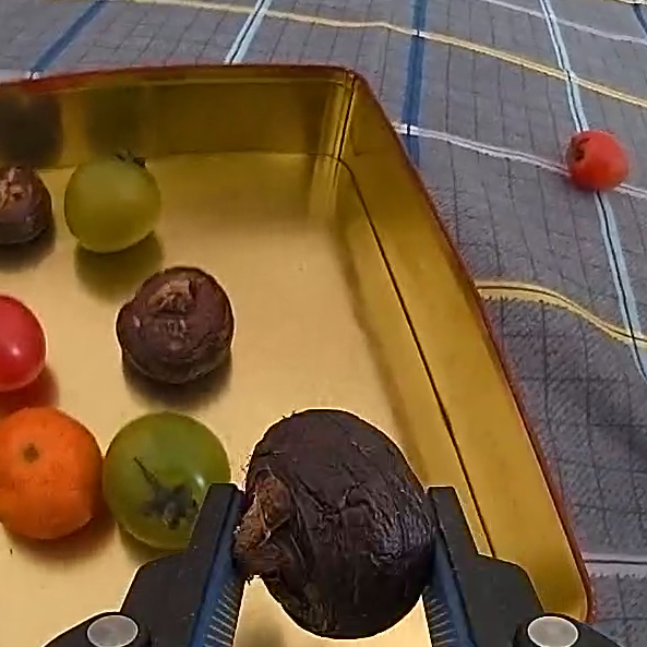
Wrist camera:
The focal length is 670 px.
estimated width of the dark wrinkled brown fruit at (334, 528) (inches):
1.2
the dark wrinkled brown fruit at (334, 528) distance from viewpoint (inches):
3.8
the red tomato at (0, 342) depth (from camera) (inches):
7.4
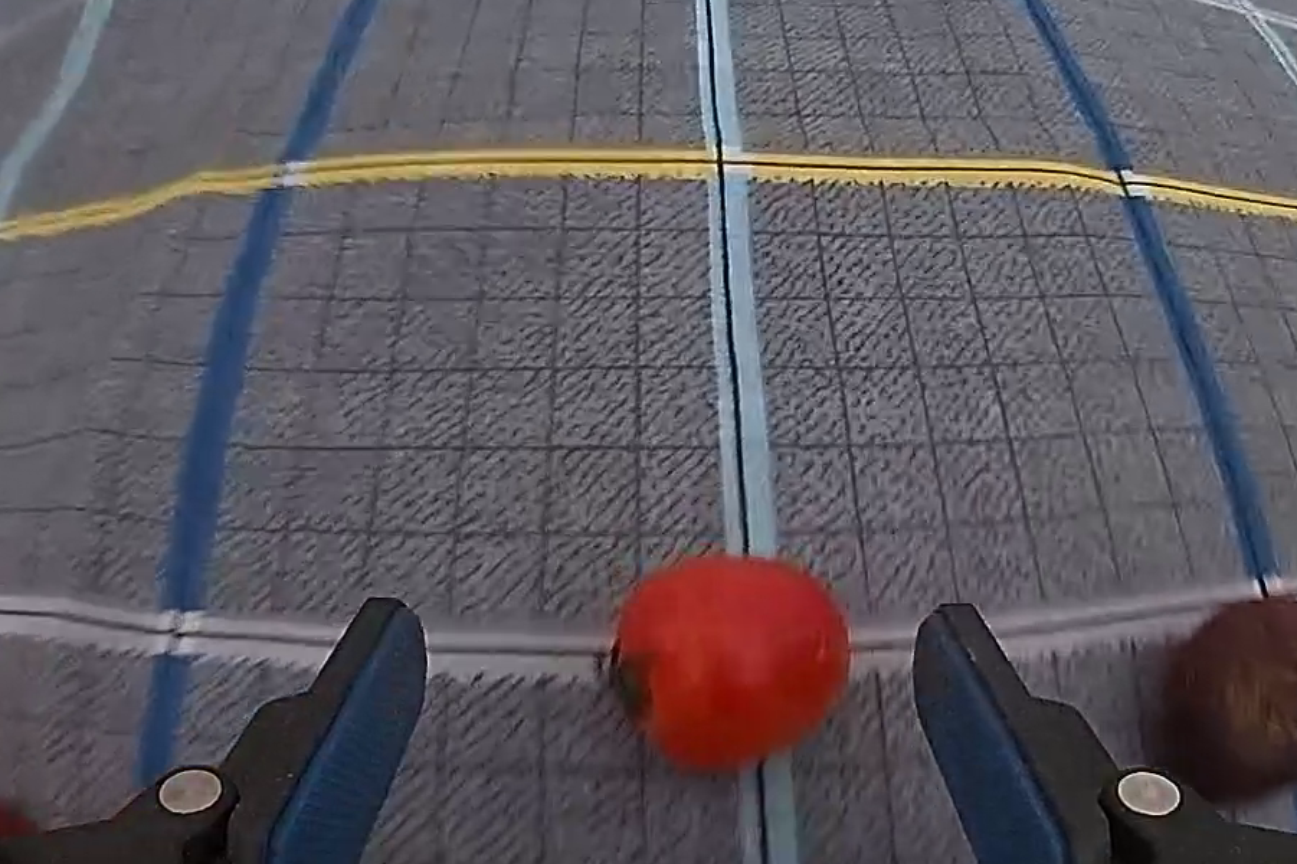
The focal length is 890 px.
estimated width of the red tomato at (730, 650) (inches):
1.3
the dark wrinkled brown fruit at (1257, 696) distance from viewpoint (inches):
4.4
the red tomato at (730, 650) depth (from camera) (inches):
4.5
